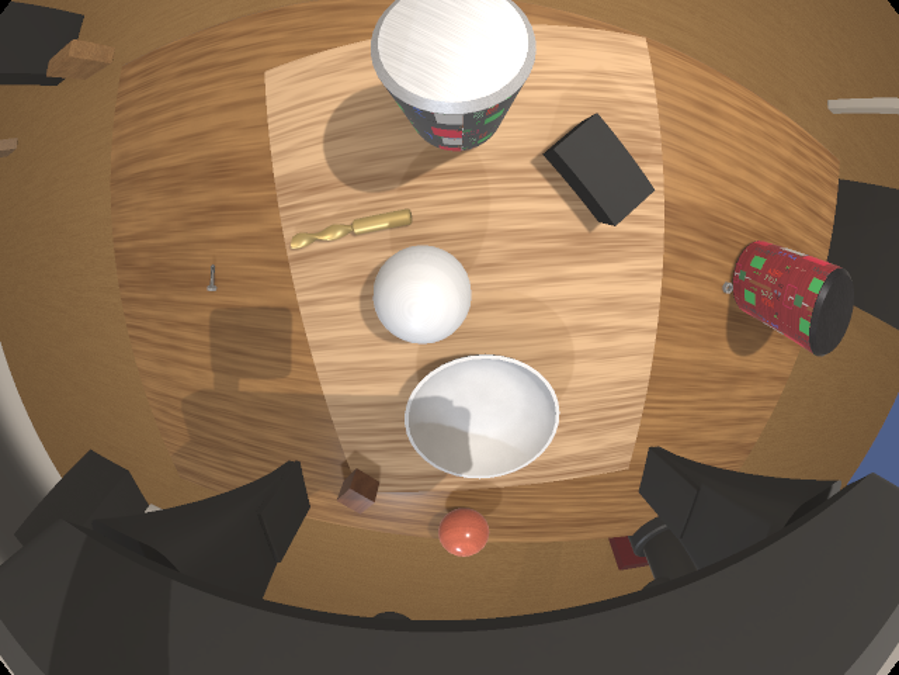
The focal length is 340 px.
Input: Is the ball at (422, 294) to the gripper's left or to its right?
Output: Looks like left.
Input: Can you tell me the distance from the gripper's fingers to the ball at (464, 532)?
Output: It's 271 mm.
Input: What would it take, sideways and vertically, for the arm to point at the drill bit?
Output: Move the gripper 72 mm to the left and 99 mm up.
Input: In the picture from the camera on the wrist, what's the up/down difference between the block at (600, 170) and the gripper's direction line?
Output: Go 136 mm up.
Input: Horizontal alignment with the block at (600, 170) requires moving which way, left or right?
Output: right
